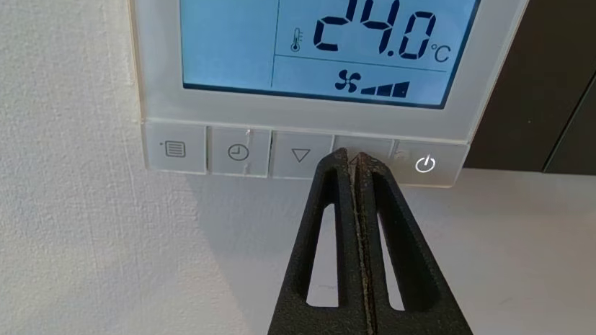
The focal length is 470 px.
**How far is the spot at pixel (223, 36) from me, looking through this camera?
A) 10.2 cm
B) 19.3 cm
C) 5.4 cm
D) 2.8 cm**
A

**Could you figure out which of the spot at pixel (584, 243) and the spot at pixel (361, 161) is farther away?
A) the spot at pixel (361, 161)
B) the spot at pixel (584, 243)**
B

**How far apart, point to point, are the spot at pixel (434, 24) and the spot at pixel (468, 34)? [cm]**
0.9 cm.

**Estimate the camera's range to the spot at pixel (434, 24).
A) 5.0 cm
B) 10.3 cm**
B

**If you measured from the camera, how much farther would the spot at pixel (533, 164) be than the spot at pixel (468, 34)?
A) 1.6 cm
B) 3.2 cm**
B

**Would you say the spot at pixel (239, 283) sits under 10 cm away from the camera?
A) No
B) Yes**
A

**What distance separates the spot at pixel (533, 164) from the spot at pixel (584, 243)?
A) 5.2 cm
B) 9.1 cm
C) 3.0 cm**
A

